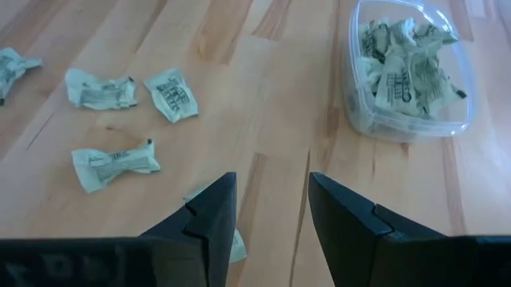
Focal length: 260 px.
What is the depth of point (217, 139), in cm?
21.2
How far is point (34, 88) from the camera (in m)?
0.214
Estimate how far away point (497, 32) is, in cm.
31.3
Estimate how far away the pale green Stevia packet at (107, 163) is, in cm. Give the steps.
True size ≈ 5.4 cm
Edges: (77, 173), (154, 148)
Size in pixels = √((154 − 77)² + (173 − 148)²) = 81 px
Distance = focal length × true size / size in pixels = 260 × 5.4 / 81 = 17.3 cm
